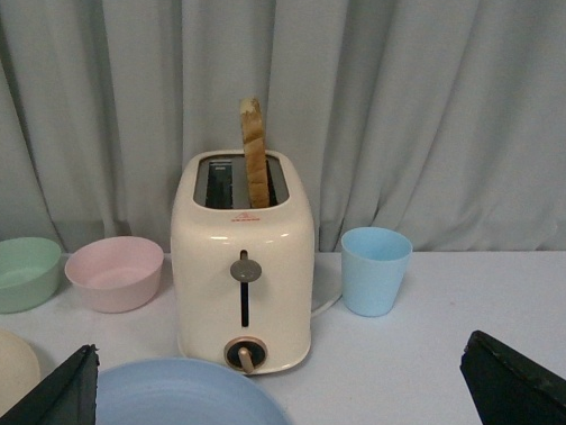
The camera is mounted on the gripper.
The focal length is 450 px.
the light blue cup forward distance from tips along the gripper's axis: 327 mm
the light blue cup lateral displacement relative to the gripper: right: 135 mm
